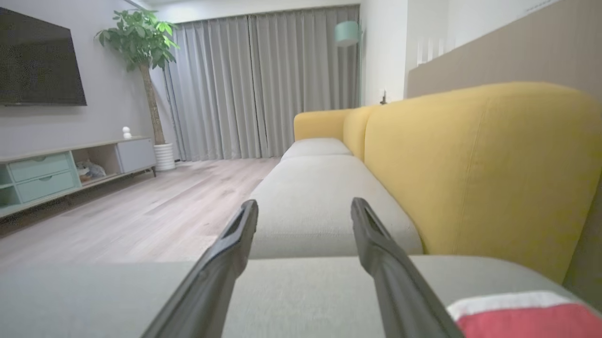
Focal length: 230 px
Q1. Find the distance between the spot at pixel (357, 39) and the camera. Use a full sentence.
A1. Along the camera's viewing axis, the spot at pixel (357, 39) is 277.1 centimeters out.

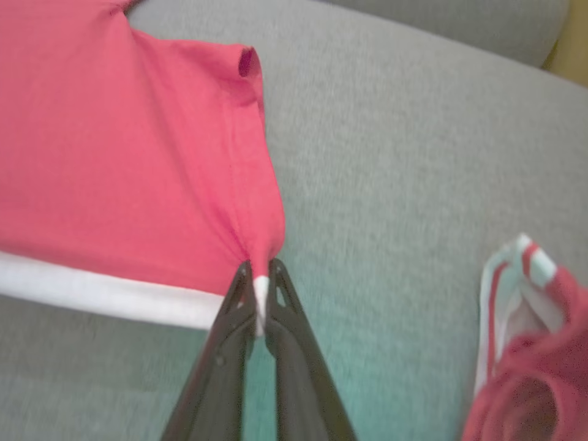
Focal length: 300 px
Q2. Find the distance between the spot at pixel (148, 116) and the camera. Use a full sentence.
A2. Along the camera's viewing axis, the spot at pixel (148, 116) is 13.4 centimeters out.

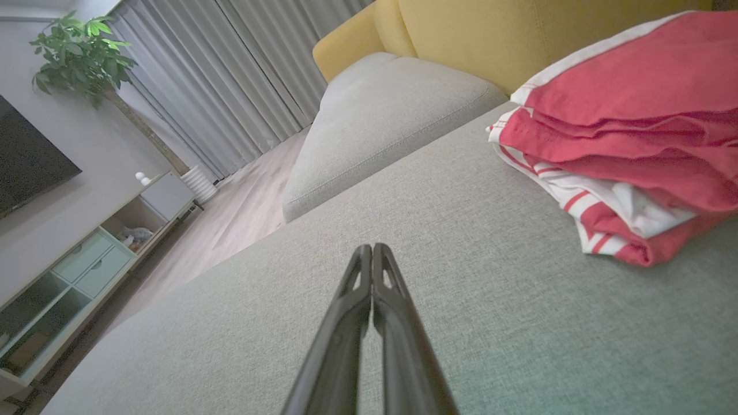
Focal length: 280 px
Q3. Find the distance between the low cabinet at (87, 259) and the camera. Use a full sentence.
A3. Along the camera's viewing axis, the low cabinet at (87, 259) is 176.1 centimeters out.

